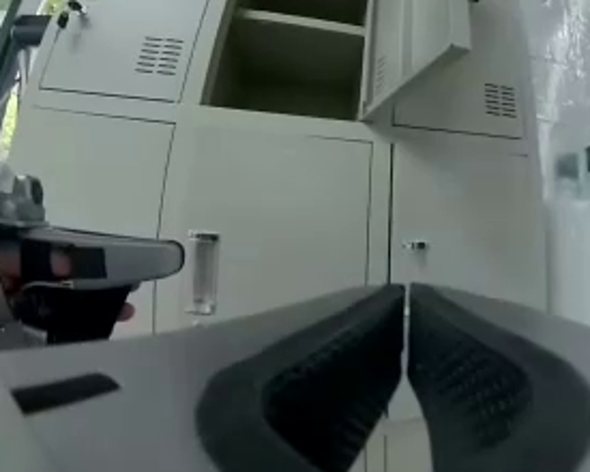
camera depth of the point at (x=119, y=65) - 47.0 centimetres
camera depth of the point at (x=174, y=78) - 46.9 centimetres
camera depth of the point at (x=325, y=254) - 47.4 centimetres
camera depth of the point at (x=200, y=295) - 48.0 centimetres
